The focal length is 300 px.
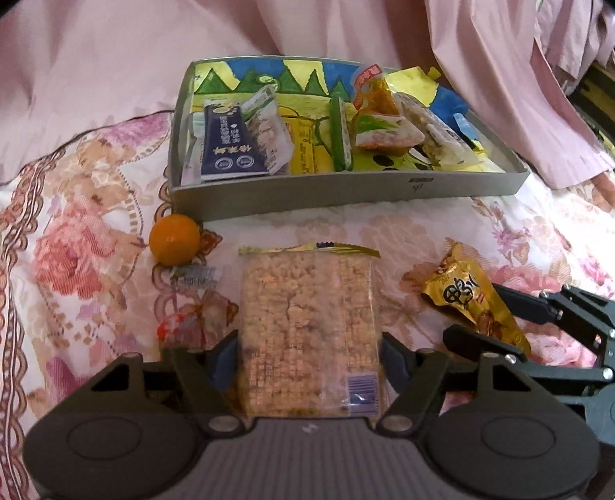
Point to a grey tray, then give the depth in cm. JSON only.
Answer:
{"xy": [348, 193], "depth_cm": 20.8}

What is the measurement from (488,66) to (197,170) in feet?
1.281

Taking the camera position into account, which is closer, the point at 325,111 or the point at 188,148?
the point at 188,148

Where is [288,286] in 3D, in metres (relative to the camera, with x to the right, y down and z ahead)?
(-0.009, 0.017, 0.140)

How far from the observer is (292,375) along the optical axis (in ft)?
0.385

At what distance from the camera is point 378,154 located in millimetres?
258

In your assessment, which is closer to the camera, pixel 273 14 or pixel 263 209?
pixel 263 209

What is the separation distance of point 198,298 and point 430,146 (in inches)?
9.82

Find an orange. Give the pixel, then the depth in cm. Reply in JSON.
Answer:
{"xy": [175, 239], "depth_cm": 16.3}

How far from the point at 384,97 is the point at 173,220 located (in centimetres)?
22.1

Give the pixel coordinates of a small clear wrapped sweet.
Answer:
(193,304)

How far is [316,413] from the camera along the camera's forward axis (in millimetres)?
109

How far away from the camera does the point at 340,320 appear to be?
131 millimetres

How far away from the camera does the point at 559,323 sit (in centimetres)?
13.9

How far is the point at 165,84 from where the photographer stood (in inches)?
11.63

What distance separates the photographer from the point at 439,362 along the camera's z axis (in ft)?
0.279

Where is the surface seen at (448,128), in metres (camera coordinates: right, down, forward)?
(0.151, -0.133, 0.273)

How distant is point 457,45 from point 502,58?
9.2 centimetres

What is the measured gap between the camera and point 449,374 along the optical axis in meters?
0.081

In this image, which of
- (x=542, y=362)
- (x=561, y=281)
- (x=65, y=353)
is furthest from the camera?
(x=561, y=281)
